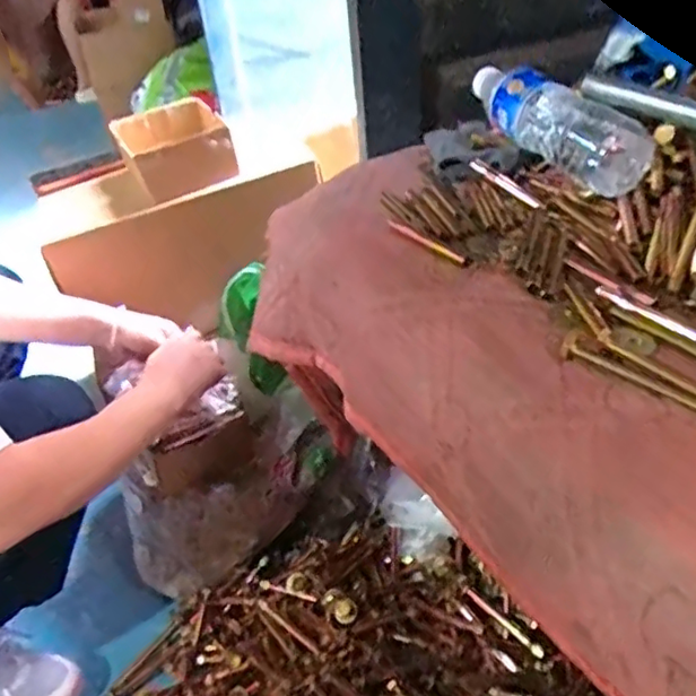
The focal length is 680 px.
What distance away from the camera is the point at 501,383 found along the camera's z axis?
0.470 meters

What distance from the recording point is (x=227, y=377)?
0.837 m

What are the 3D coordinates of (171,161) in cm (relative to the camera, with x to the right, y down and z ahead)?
(-22.1, -23.3, 84.7)

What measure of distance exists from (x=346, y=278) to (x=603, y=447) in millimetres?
290

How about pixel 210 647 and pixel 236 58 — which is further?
pixel 236 58

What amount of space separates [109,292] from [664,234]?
0.715 metres

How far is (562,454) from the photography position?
1.390 feet

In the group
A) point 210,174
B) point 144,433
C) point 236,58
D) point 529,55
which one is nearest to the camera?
point 144,433

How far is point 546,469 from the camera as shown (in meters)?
0.427

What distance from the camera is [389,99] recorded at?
810mm

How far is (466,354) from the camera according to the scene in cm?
49.7

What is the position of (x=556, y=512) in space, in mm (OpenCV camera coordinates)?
(128, 101, 415)

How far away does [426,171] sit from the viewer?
0.675m

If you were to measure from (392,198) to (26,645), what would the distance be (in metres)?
0.682

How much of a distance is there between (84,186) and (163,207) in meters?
0.174

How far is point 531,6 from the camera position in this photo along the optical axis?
30.62 inches

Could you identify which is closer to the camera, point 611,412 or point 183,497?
point 611,412

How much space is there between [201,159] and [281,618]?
0.570 metres

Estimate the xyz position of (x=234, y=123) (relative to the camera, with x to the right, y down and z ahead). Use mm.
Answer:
(-272, -538, 1627)

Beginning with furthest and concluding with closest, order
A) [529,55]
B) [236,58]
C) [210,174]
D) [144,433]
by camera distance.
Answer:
1. [236,58]
2. [210,174]
3. [529,55]
4. [144,433]

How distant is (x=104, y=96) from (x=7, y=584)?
1.481 meters

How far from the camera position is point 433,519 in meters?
0.818

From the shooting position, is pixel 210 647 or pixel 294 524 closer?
pixel 210 647
